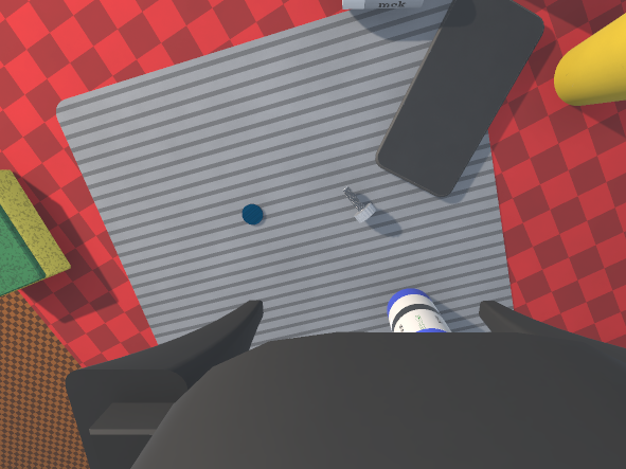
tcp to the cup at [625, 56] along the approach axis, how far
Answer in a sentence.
The along-axis distance from the fingertips to the cup at [625, 56] works out to 12.2 cm.
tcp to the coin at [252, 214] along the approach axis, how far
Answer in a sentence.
The along-axis distance from the fingertips to the coin at [252, 214] works out to 19.5 cm.
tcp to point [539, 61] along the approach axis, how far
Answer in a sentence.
The along-axis distance from the fingertips to point [539, 61] works out to 19.9 cm.
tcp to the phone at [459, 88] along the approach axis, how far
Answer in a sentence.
The along-axis distance from the fingertips to the phone at [459, 88] works out to 19.0 cm.
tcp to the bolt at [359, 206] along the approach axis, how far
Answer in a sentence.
The along-axis distance from the fingertips to the bolt at [359, 206] works out to 18.2 cm.
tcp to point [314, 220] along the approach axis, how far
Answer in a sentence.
The along-axis distance from the fingertips to point [314, 220] works out to 19.6 cm.
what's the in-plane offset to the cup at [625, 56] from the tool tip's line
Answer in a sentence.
The end effector points straight at the cup at [625, 56] after shifting 16.3 cm to the right and 10.4 cm up.
